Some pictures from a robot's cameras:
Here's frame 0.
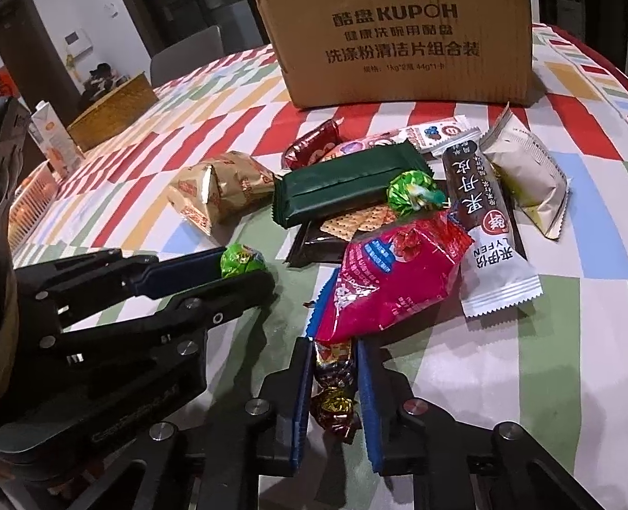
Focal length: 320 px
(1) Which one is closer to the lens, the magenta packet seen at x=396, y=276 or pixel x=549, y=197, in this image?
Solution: magenta packet seen at x=396, y=276
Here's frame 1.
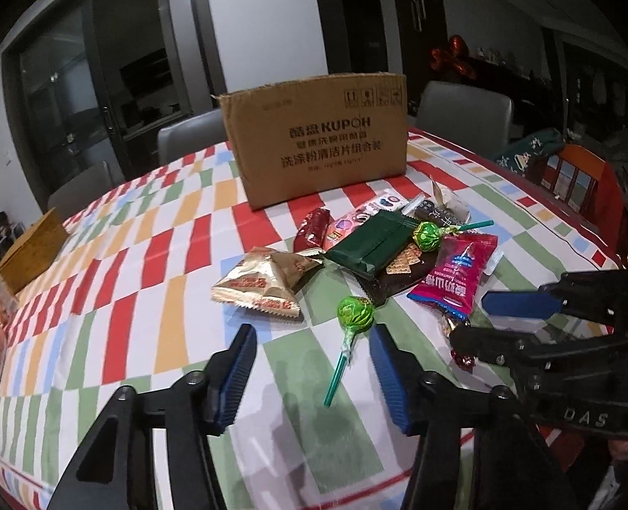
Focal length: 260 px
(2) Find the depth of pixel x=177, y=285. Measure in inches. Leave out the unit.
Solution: 9.2
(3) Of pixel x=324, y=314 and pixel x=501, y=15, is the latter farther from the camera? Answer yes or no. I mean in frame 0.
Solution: yes
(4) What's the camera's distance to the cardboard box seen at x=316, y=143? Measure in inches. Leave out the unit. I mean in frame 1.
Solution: 11.2
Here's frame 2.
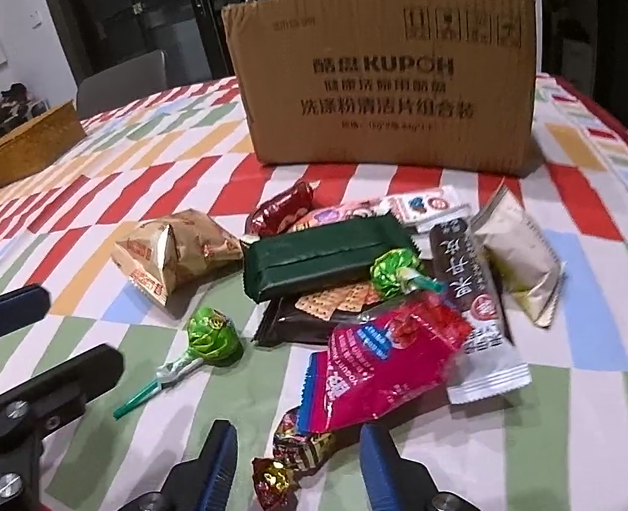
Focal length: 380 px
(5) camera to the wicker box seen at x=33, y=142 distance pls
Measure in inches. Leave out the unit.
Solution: 21.9
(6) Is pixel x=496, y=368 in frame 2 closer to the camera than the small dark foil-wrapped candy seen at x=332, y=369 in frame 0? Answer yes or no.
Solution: no
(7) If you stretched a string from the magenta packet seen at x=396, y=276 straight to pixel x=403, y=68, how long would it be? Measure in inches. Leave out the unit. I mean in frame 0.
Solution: 8.5
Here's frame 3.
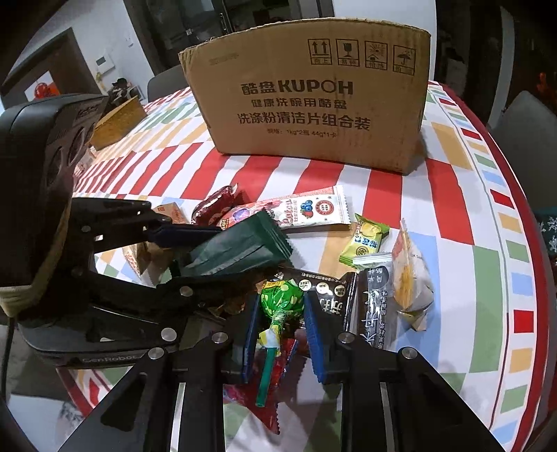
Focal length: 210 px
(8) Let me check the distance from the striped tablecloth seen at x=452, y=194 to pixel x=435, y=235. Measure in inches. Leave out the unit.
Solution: 2.6
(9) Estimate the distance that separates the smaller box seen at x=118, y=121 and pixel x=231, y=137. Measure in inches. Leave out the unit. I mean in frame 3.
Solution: 22.1
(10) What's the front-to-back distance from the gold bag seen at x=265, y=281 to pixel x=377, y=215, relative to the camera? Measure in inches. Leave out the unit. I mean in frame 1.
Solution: 2.6
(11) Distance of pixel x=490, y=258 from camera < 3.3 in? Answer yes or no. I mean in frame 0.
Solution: no
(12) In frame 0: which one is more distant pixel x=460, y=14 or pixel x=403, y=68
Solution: pixel x=403, y=68
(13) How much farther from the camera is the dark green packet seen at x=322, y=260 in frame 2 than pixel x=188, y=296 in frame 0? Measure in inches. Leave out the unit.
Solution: 2.6
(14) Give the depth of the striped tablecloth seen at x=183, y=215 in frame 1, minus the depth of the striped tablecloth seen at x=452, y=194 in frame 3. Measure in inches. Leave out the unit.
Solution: 7.2
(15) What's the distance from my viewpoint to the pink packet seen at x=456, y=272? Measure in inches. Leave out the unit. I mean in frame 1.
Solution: 6.2
